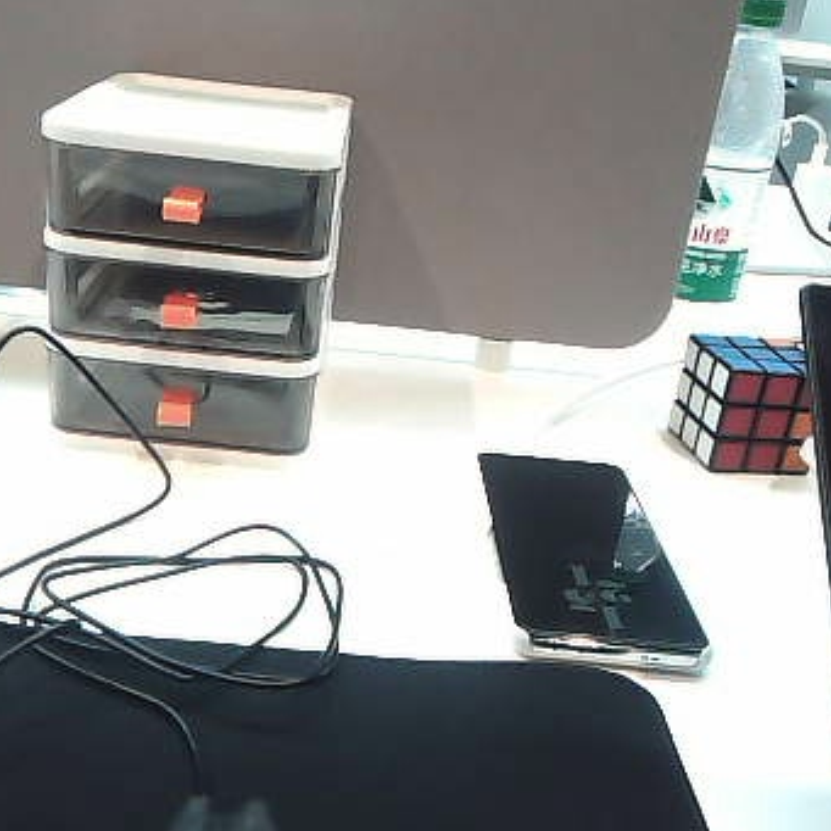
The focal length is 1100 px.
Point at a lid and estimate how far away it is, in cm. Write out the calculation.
Position in the image: (132, 110)
Endpoints: (58, 103), (346, 135)
Apparent size = sqrt((346 - 58)^2 + (135 - 103)^2) = 290 px
Real size ≈ 13.4 cm
Depth = focal length * real size / apparent size = 1100 * 13.4 / 290 = 50.8 cm
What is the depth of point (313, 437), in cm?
57.6
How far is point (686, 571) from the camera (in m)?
0.484
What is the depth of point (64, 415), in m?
0.544
